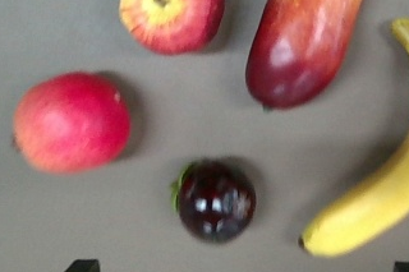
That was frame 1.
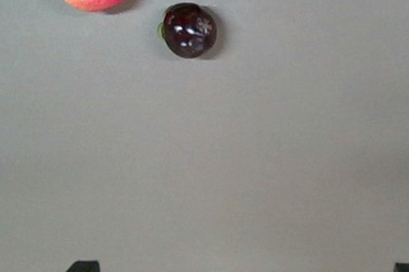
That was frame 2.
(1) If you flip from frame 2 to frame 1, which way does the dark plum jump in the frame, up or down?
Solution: Down.
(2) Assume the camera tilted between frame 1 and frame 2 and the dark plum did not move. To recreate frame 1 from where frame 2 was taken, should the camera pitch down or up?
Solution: Up.
